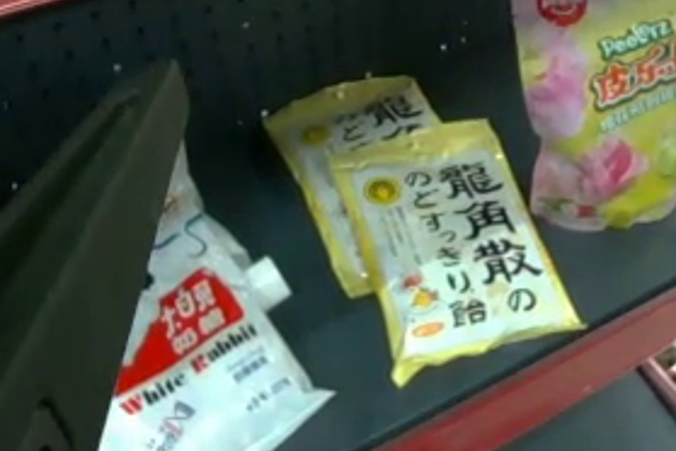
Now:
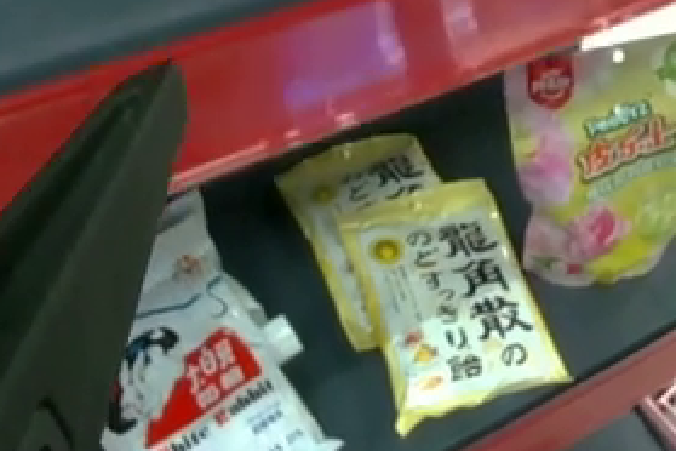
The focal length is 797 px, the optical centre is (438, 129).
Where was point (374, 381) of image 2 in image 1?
[368, 329]
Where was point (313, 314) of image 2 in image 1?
[303, 259]
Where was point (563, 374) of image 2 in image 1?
[575, 321]
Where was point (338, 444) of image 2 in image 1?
[328, 395]
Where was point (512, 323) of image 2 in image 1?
[519, 267]
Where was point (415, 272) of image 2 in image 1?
[414, 213]
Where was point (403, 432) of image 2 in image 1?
[400, 382]
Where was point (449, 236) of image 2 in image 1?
[450, 177]
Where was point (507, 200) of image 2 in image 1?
[513, 137]
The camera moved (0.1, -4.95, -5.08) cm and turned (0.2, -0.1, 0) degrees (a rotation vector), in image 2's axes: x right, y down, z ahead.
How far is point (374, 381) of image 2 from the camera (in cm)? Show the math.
In image 1: (368, 329)
Lens distortion: small
Without the rotation = (368, 329) rotated by (-0.2, 0.1, 0) degrees = (369, 332)
Disparity in y = 332 - 381 = -49 px
Pixels from centre = 332 - 129 = 203 px
Depth = (focal length * move down - pixels from centre * move ahead) / disparity = (797 * (-4.95) - 203 * (-5.08)) / (-49) = (-3945.15 - (-1031.24)) / (-49) = -2913.91 / (-49) = 59.5 cm
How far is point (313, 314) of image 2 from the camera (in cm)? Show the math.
In image 1: (303, 259)
Lens distortion: small
Without the rotation = (303, 259) rotated by (-0.2, 0.1, 0) degrees = (304, 262)
Disparity in y = 262 - 314 = -52 px
Pixels from centre = 262 - 129 = 133 px
Depth = (focal length * move down - pixels from centre * move ahead) / disparity = (797 * (-4.95) - 133 * (-5.08)) / (-52) = (-3945.15 - (-675.64)) / (-52) = -3269.51 / (-52) = 62.9 cm
